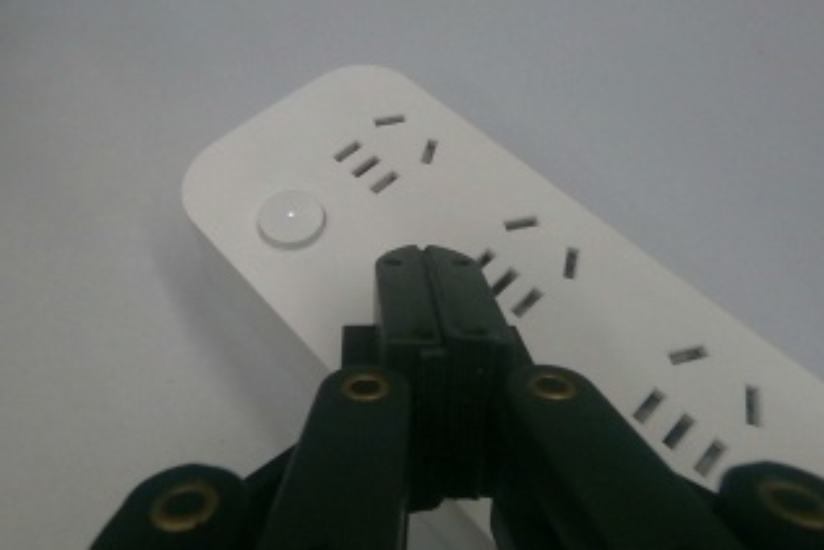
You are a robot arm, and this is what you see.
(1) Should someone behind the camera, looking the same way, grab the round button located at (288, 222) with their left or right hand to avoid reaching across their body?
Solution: left
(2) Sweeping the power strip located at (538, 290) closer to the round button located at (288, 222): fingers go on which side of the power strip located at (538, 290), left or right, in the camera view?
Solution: right
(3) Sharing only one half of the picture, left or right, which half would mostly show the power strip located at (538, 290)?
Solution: right
